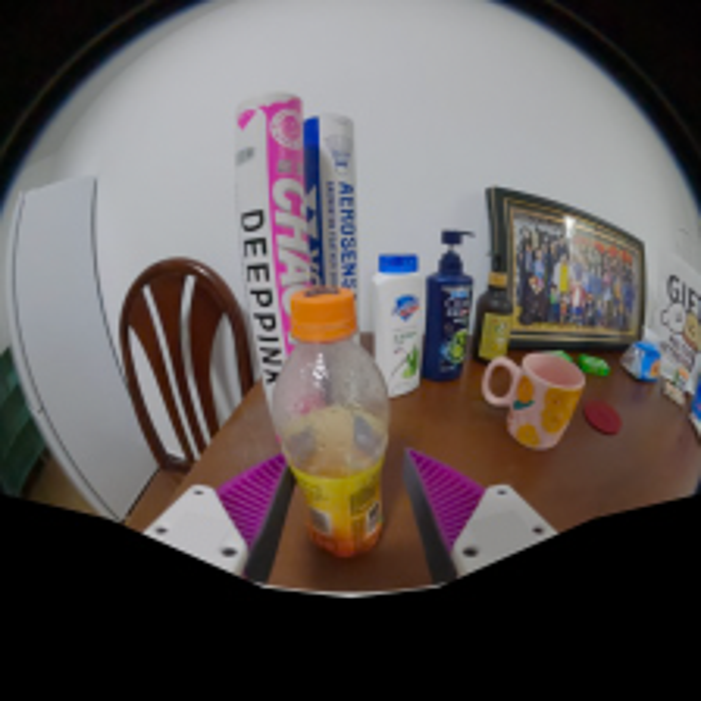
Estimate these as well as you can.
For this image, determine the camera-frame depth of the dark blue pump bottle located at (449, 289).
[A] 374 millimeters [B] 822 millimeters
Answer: A
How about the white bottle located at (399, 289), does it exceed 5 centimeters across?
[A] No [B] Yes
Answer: B
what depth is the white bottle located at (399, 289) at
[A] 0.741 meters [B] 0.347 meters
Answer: B
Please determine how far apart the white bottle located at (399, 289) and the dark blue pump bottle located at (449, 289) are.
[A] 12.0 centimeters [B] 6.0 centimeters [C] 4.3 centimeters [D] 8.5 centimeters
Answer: D
